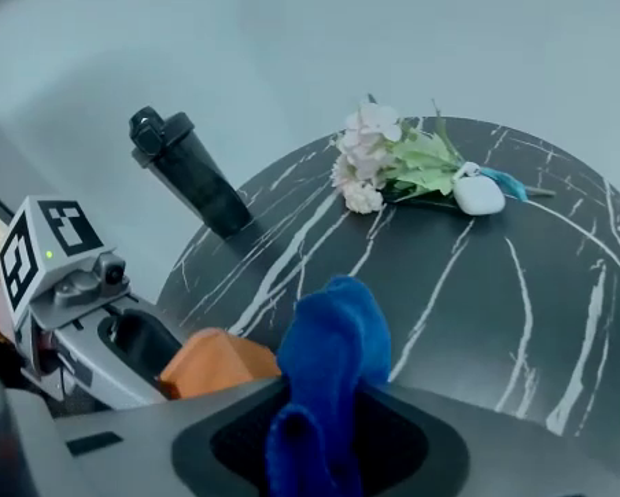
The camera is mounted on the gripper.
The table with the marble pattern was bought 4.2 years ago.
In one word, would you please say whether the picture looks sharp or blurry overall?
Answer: Blurry
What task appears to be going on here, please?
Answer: A gripper seems to be handling a blue cloth at a round table.
Measure how far the black bottle at (189, 172) and the blue cloth at (323, 386) are from each other. In centimeters, please. No need to be exact.
Answer: 30
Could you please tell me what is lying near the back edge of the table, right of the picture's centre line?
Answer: A bunch of flowers
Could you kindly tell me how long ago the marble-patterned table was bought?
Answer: 4.2 years ago
Estimate the true distance between the spot at (323, 426) and the spot at (360, 199). In centimeters, please. No need to be exact.
Answer: 22
